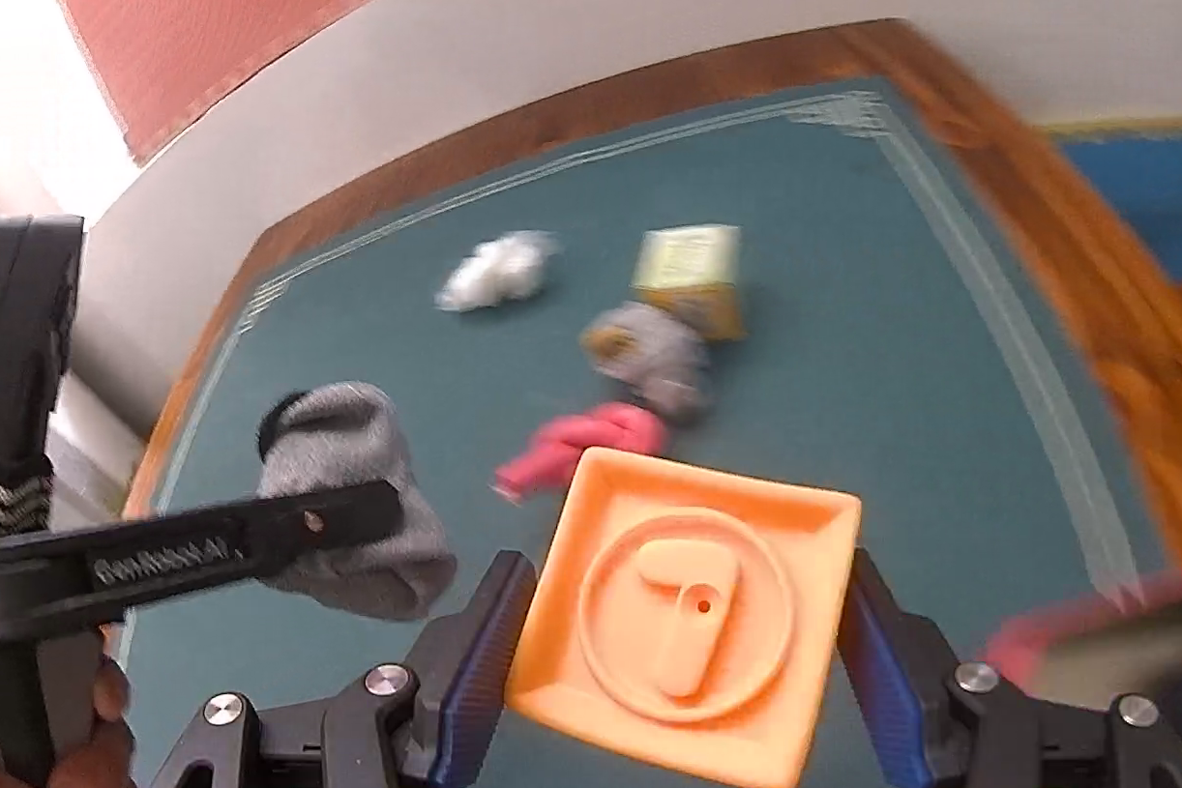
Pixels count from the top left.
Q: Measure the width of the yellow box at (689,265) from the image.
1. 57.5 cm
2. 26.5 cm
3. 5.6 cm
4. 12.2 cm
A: 3
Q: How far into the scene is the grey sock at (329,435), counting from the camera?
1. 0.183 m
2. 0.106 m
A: 1
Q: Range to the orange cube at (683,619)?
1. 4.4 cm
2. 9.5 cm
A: 2
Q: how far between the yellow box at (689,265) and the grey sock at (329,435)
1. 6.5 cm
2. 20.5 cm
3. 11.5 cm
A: 2
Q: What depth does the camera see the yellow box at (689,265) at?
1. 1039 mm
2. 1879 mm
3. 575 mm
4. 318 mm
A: 4
